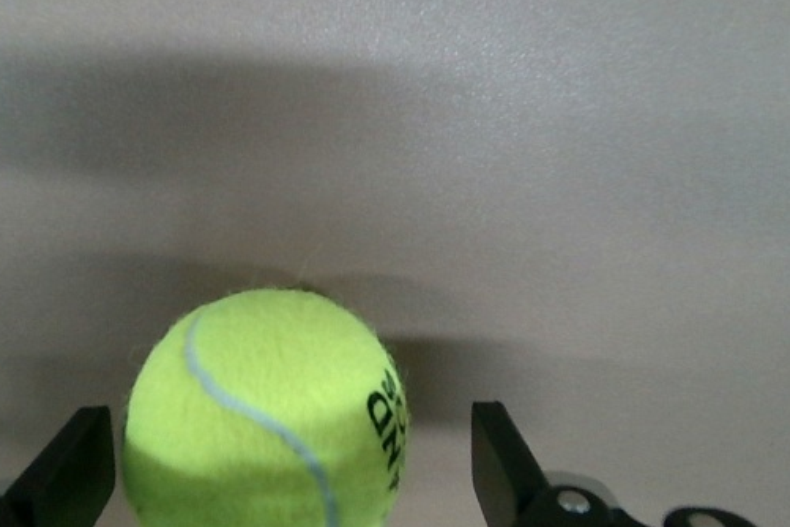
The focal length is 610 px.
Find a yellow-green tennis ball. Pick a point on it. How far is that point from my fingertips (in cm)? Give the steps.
Where the fingertips would meet: pixel (292, 417), depth ≈ 16.4 cm
Yellow-green tennis ball: pixel (264, 441), depth ≈ 11.8 cm
Ahead = object depth − fingertip depth = 11.8 − 16.4 = -4.6 cm
Right of the fingertips ≈ -0.3 cm
Down from the fingertips ≈ -1.2 cm
Straight-line distance = √(ahead² + right² + down²) = √((-4.6)² + (-0.3)² + (-1.2)²) = 4.8 cm
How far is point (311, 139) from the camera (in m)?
0.165
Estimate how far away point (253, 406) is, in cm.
11.9
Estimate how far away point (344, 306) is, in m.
0.174
